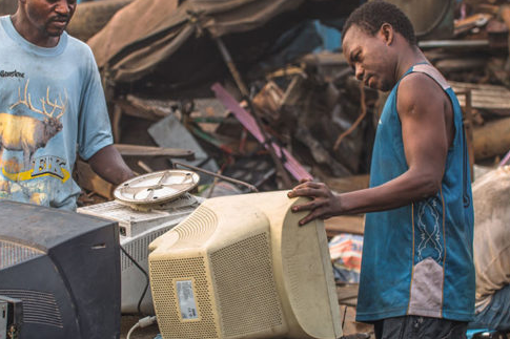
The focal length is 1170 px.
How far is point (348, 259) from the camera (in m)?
7.04
